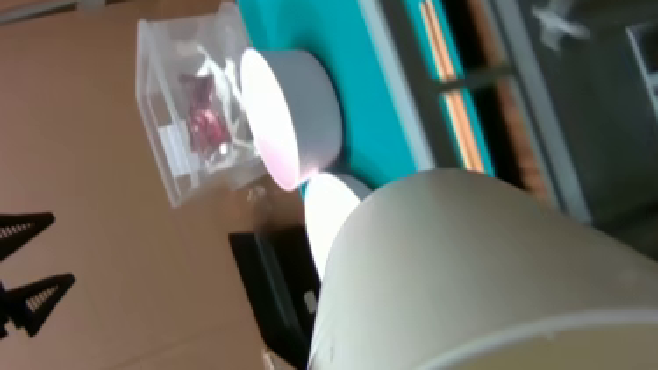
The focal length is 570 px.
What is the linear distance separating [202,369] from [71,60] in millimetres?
671

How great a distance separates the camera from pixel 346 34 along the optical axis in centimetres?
40.4

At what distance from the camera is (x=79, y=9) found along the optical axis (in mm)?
1104

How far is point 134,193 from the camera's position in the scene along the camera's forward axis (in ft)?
3.670

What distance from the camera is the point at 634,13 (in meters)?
0.123

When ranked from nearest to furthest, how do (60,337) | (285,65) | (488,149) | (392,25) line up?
(392,25) < (488,149) < (285,65) < (60,337)

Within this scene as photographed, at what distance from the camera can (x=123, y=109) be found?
1.119m

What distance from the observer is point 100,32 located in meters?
1.115

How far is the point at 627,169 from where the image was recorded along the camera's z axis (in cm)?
18.5

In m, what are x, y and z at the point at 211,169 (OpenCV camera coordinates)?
(-0.147, -0.020, 0.704)

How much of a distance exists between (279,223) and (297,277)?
95 millimetres

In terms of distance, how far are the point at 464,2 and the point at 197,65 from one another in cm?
38.6

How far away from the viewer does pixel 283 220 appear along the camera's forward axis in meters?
0.698

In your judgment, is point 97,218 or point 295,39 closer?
point 295,39

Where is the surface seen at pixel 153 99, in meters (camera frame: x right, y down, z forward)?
(-0.269, -0.131, 0.861)

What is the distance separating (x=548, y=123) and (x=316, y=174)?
12.07 inches

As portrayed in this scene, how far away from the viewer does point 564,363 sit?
12.6 cm

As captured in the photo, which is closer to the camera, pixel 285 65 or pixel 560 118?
pixel 560 118

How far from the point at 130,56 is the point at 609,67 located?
42.66 inches

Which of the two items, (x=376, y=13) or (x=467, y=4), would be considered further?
(x=467, y=4)

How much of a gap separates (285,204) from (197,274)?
1.806 ft

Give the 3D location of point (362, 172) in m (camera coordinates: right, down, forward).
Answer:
(0.025, -0.009, 0.443)

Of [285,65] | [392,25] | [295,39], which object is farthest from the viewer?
[295,39]
